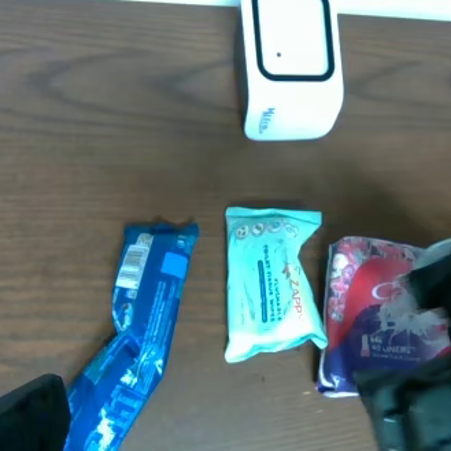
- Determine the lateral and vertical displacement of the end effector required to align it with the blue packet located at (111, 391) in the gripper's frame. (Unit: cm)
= left: 11.4, down: 15.4
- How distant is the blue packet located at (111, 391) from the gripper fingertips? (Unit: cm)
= 24.8
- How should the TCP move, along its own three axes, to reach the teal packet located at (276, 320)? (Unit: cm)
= left: 0.1, down: 13.1, forward: 21.0
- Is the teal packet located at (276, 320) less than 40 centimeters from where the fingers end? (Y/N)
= Y
